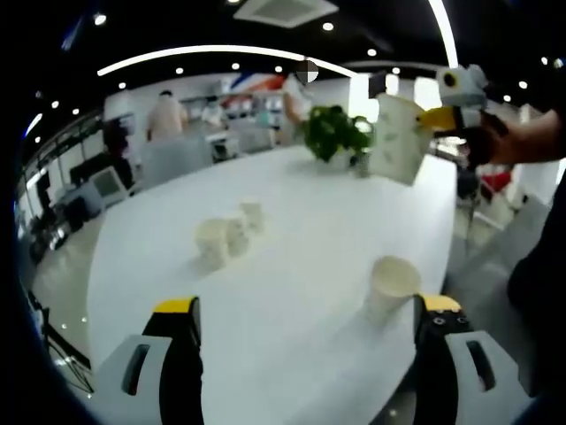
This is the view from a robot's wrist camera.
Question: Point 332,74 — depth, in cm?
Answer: 510.7 centimeters

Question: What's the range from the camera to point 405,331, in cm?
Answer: 22.5 centimeters

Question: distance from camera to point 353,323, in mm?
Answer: 251 millimeters

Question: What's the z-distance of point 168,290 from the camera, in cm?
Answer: 28.3 centimeters

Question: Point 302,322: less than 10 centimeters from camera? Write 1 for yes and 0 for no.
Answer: 0

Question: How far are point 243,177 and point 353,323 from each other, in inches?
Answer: 29.5 inches

